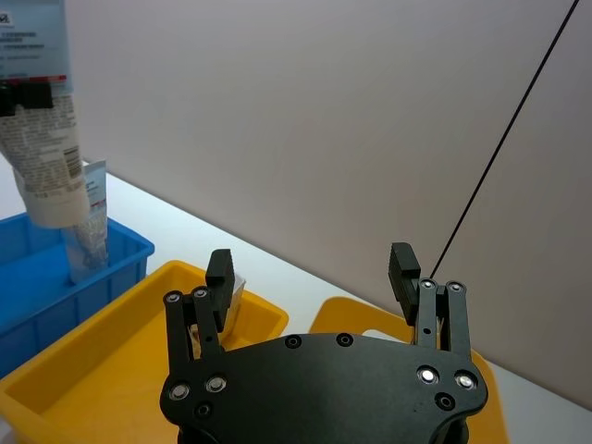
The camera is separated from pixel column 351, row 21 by 18 inches.
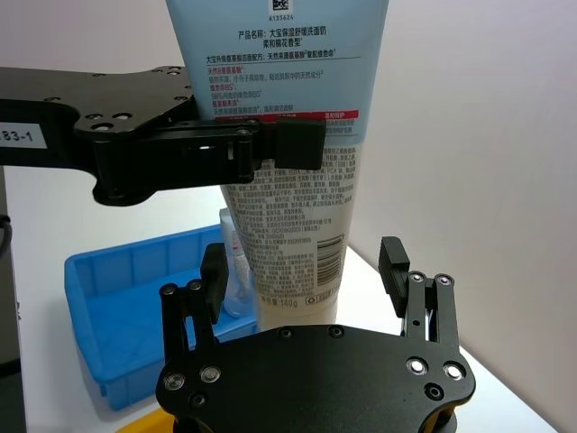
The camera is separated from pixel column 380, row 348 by 4 inches.
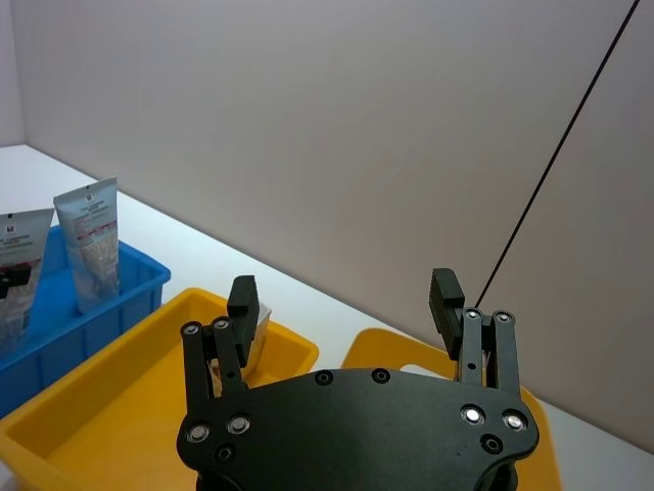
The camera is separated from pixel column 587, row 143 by 16 inches.
